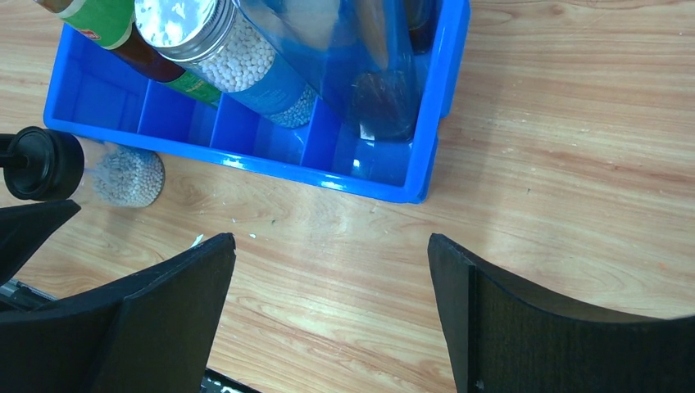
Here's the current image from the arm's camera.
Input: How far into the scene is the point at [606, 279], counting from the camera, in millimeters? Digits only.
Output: 244
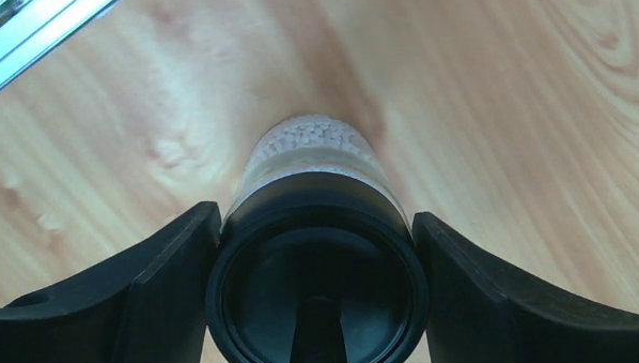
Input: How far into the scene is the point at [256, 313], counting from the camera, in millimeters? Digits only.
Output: 121
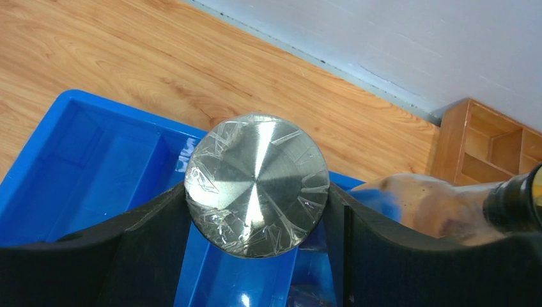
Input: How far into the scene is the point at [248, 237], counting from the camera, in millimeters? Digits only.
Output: 118
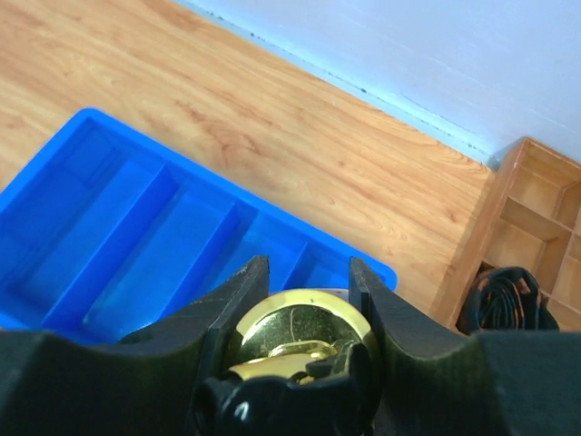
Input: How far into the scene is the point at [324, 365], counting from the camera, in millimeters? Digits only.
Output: 79
